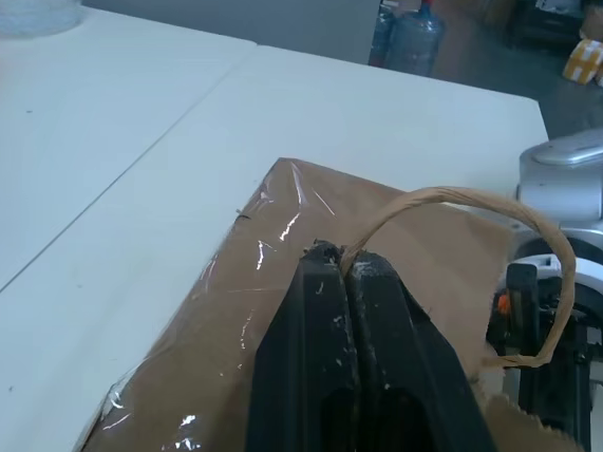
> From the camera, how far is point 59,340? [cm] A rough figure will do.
Estimated at 24 cm.
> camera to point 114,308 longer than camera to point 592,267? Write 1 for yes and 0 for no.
1
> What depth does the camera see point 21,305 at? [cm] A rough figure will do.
I'd estimate 26 cm.
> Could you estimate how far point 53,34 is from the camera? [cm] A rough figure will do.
Somewhere near 57 cm.
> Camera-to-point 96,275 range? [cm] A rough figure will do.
It's roughly 28 cm from the lens.
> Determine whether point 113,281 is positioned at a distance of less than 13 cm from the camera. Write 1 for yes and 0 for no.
0
